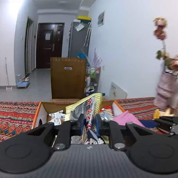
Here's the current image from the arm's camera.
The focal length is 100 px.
- In this image, is the open cardboard box at x=39, y=115 over 50 cm away from the camera? Answer yes or no.
- No
- Distance of the brown cabinet at x=67, y=78 from the lens?
- 104.0 cm
- Which object, the spot at x=97, y=15 or the red patterned cloth at x=8, y=117, has more distance to the camera?
- The spot at x=97, y=15
- What is the distance between the camera and the pink-wrapped bouquet at x=173, y=65?
- 34.6 cm
- how far away is the spot at x=176, y=111 from the camera in this shot
- 43.2 cm
- Estimate depth: the spot at x=48, y=64.
- 412.2 cm
